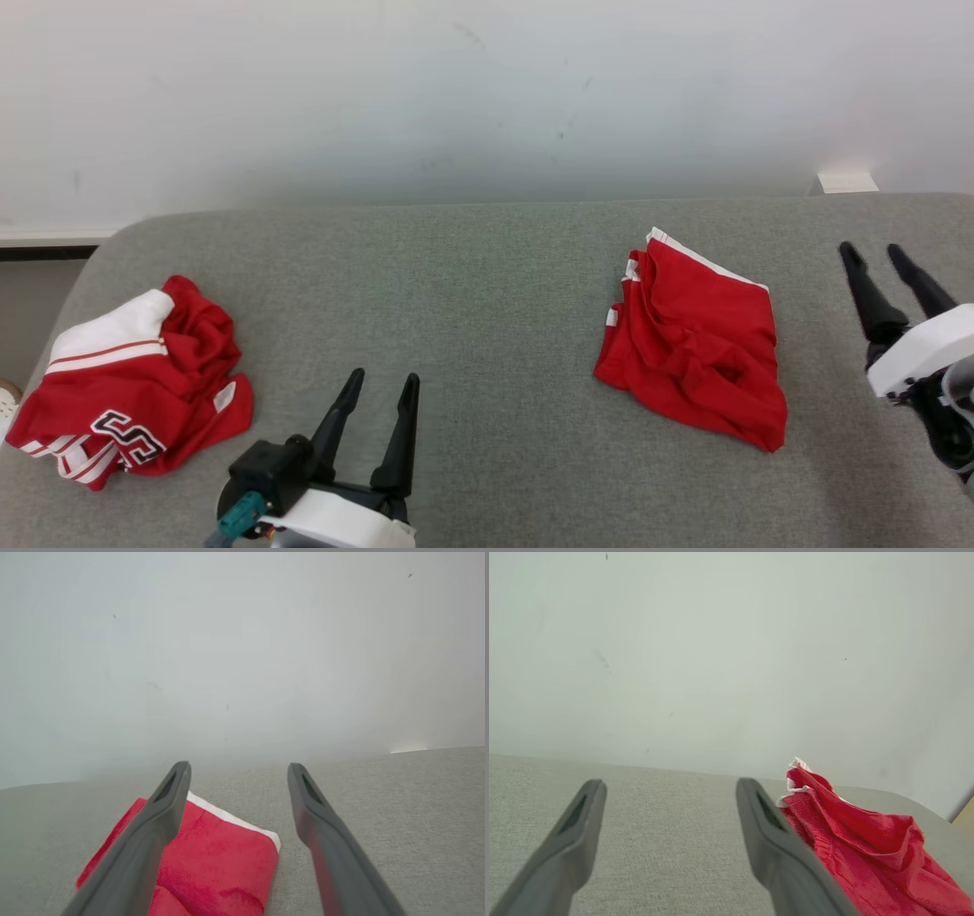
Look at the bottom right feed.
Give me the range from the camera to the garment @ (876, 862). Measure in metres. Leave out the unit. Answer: 0.317
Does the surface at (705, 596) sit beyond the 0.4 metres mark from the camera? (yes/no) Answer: Yes
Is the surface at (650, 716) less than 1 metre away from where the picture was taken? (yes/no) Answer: Yes
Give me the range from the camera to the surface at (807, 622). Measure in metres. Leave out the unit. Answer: 0.730
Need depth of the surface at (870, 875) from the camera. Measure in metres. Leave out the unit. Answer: 0.311
